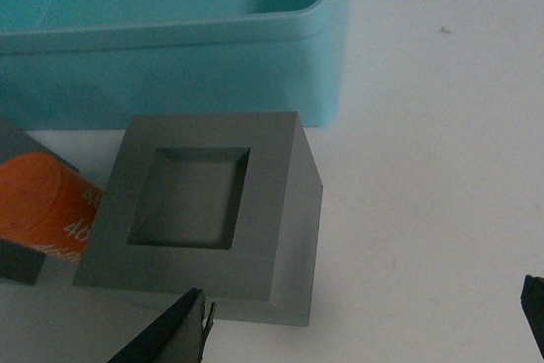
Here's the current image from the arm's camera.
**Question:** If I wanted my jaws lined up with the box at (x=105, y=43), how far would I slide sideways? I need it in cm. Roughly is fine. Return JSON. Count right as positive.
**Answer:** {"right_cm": -12}

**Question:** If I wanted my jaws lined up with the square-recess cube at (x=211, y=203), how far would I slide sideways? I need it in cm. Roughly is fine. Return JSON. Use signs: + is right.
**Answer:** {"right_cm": -6}

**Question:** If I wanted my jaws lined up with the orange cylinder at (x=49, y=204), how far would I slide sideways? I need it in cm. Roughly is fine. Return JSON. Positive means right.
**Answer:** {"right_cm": -14}

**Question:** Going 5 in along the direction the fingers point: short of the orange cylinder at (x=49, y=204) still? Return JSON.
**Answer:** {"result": false}

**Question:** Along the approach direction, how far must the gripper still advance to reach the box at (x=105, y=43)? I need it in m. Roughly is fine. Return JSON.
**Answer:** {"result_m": 0.15}

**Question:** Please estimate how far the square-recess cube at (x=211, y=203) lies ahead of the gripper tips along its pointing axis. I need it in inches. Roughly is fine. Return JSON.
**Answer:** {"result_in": 3}

